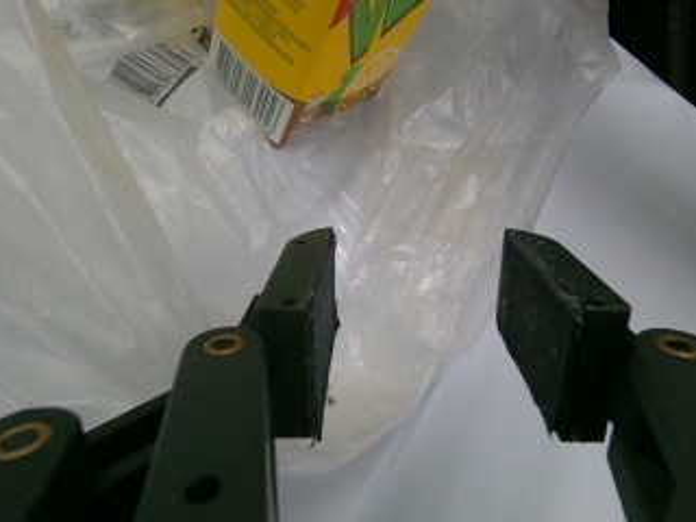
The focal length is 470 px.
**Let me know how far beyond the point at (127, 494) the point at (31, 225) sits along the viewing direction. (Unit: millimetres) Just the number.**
67

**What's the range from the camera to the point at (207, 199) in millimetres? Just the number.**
156

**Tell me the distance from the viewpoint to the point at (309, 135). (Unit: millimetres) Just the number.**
185

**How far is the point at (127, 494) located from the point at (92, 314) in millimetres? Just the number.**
75

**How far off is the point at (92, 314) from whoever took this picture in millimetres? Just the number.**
128

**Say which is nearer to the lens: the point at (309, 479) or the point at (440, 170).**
point at (309, 479)

